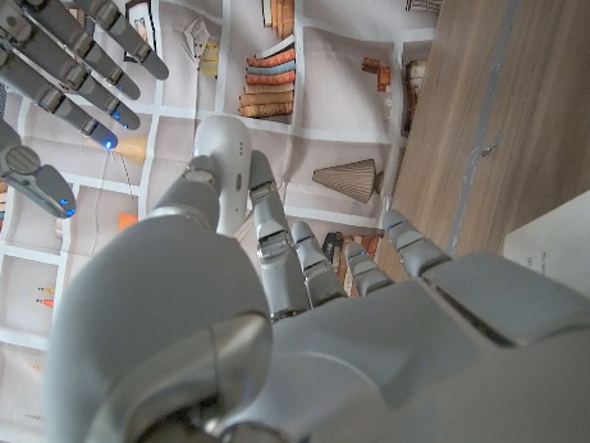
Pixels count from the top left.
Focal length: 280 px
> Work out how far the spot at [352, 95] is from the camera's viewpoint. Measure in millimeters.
551
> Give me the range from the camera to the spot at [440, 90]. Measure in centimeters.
42.9
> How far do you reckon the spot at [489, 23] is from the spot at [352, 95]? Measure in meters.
0.249
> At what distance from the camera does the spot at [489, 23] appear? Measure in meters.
0.327
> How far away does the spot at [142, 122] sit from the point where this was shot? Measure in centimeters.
58.7
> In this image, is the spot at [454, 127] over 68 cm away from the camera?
No
